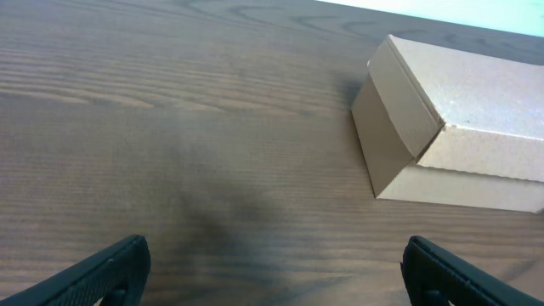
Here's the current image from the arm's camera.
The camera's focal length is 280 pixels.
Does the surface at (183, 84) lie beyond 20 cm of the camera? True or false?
true
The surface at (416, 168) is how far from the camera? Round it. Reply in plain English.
The surface at (416, 168) appears at a camera distance of 23 cm.
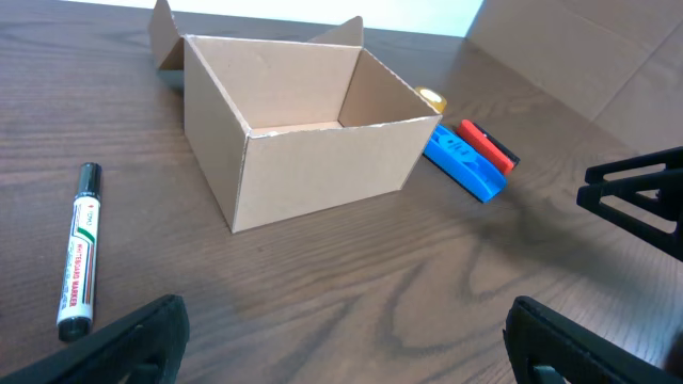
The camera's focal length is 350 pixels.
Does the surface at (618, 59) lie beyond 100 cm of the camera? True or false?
false
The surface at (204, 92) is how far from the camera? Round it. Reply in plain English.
The surface at (204, 92) appears at a camera distance of 27 cm.
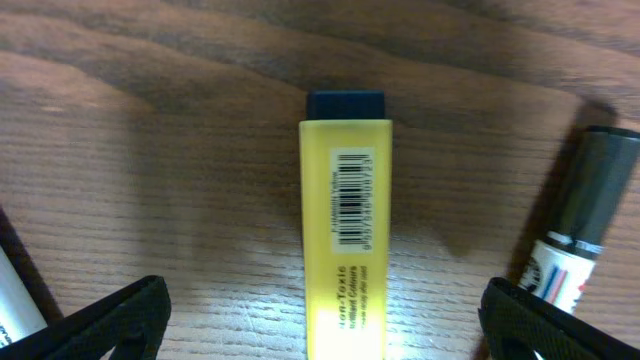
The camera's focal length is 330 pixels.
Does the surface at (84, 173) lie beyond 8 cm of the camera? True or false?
true
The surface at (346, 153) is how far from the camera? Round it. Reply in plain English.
The surface at (346, 153) appears at a camera distance of 9 cm.
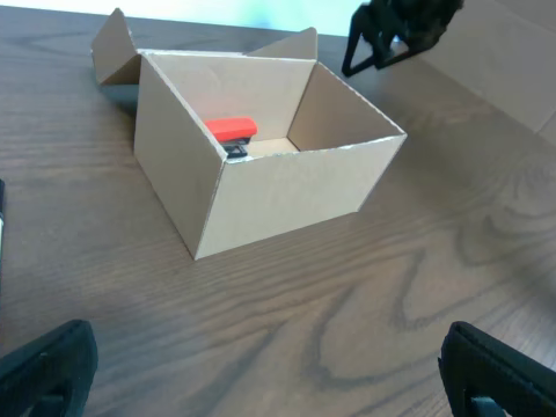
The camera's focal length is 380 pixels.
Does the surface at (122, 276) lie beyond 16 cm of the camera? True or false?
true
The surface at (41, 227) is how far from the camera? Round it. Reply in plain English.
The surface at (41, 227) appears at a camera distance of 26 cm.
